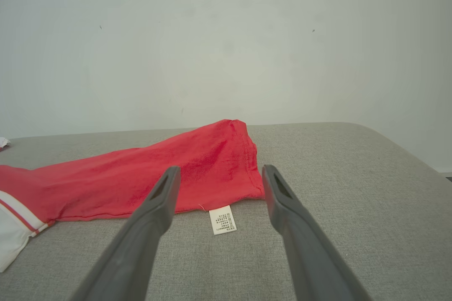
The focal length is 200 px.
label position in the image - 222,219
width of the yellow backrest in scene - not found
